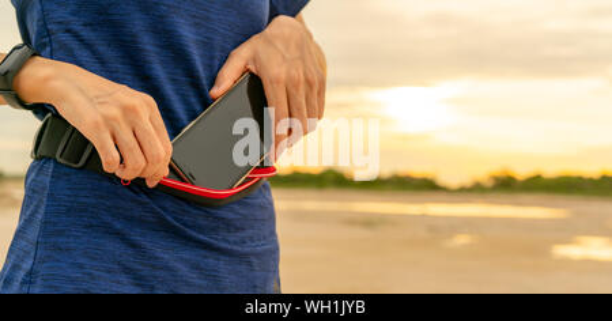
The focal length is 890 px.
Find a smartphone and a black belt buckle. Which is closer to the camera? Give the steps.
Smartphone: pixel (221, 139), depth ≈ 89.0 cm
Black belt buckle: pixel (65, 147), depth ≈ 79.7 cm
Comparison: 79.7 < 89.0
Closer: black belt buckle
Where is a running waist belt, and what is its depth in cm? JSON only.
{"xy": [89, 158], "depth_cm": 80.0}
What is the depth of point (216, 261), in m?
0.854
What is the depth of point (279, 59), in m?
0.887
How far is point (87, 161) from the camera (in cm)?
80.1
